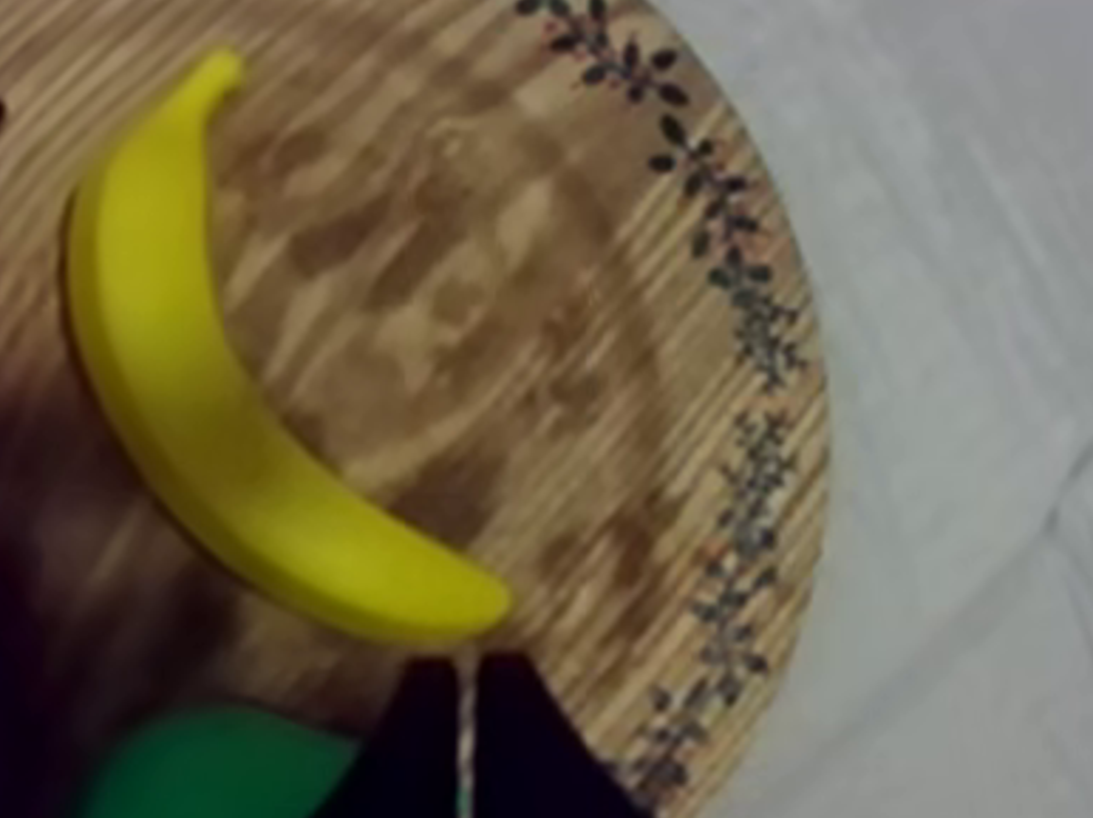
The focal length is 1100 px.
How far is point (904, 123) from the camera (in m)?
0.325
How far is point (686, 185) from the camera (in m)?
0.292
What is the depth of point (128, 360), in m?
0.234
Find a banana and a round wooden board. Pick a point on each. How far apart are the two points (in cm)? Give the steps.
Banana: at (335, 559), depth ≈ 25.1 cm
Round wooden board: at (519, 307), depth ≈ 29.0 cm
Difference across the image ≈ 7.8 cm
Depth difference = 29.0 − 25.1 = 3.9 cm
Straight-line distance = √(difference across the image² + depth difference²) = √(7.8² + 3.9²) = 8.7 cm
